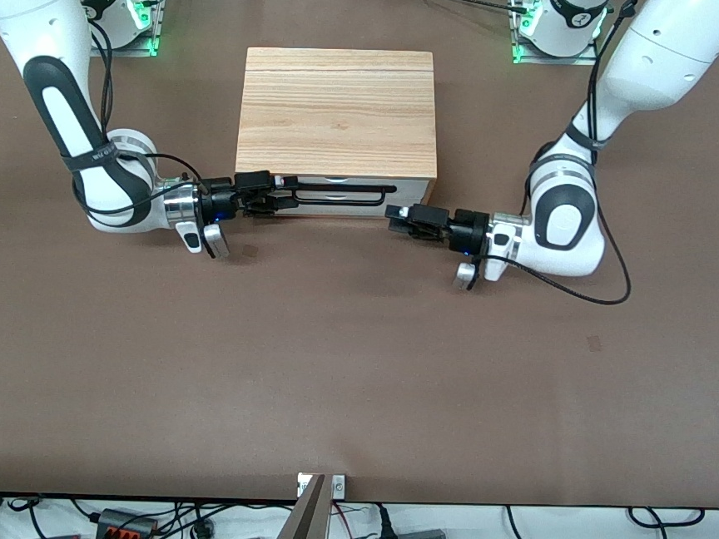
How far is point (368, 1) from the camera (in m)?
1.30
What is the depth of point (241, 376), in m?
1.03
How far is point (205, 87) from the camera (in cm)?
123.9
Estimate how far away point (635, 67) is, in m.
0.69
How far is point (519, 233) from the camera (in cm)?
87.2
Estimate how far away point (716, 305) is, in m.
1.07
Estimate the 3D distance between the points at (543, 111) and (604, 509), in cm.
80.2
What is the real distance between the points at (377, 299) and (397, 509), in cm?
37.7
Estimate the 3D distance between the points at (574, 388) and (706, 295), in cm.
34.1
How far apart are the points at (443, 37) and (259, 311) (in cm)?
77.0
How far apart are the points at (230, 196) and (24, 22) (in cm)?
37.7
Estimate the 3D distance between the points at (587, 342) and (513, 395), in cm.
18.4
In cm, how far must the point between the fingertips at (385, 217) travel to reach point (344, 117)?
19.2
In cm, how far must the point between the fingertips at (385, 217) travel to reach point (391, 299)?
20.0
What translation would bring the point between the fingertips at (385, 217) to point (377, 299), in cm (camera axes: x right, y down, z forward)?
-0.4, 15.9, 12.1
